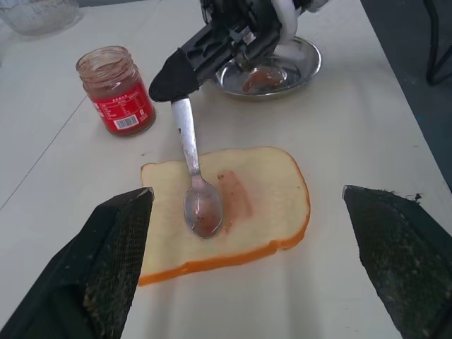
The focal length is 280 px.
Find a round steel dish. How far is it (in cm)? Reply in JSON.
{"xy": [297, 60], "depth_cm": 34.2}
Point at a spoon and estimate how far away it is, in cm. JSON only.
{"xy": [203, 205], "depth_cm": 20.3}
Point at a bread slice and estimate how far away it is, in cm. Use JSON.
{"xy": [259, 181], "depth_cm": 22.5}
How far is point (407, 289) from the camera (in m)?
0.068
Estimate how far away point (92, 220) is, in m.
0.071
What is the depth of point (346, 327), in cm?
15.8
